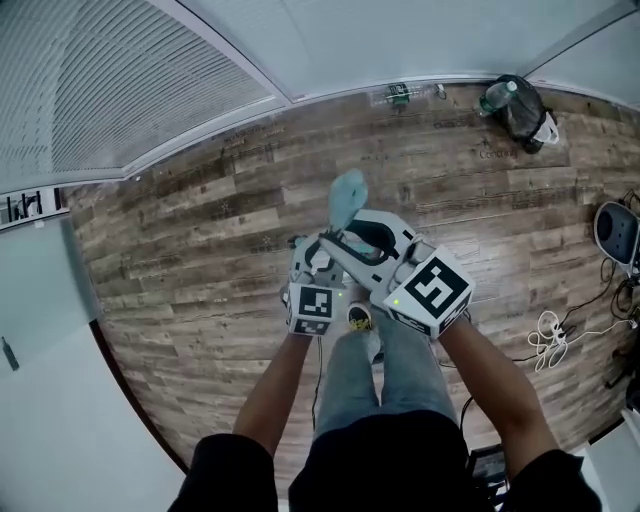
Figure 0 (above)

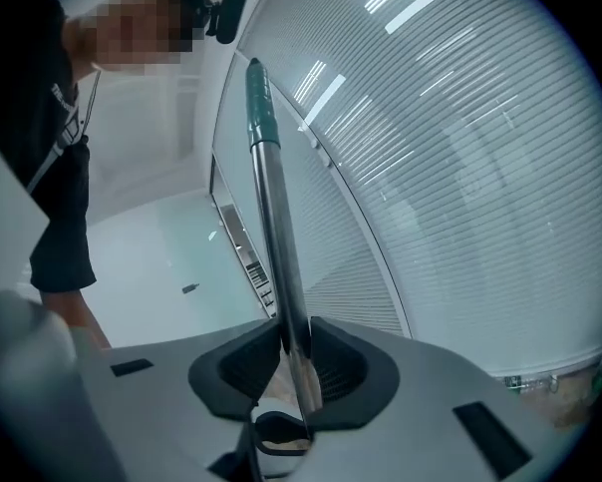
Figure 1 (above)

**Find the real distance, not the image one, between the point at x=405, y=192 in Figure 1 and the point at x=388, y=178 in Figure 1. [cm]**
About 6.9 cm, straight-line.

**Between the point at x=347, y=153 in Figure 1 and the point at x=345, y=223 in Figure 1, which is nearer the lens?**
That would be the point at x=347, y=153 in Figure 1.

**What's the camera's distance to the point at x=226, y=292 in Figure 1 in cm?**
About 193.4 cm.

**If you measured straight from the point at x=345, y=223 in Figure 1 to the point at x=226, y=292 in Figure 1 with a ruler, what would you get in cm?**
About 198.6 cm apart.

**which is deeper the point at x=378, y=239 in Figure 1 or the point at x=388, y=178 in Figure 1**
My answer is the point at x=378, y=239 in Figure 1.

